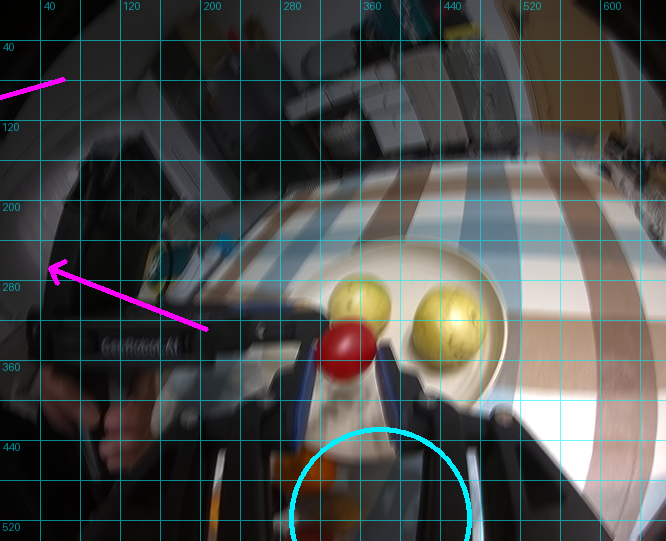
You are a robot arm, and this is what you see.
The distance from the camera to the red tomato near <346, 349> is 11.1cm.
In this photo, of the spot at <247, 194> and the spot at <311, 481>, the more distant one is the spot at <247, 194>.
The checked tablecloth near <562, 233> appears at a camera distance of 19.1cm.
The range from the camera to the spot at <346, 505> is 11.1cm.
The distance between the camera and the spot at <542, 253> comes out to 19.0cm.
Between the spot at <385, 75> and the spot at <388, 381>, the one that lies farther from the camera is the spot at <385, 75>.
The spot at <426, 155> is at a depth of 165.7cm.
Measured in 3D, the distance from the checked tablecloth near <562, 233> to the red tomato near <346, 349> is 25.4cm.
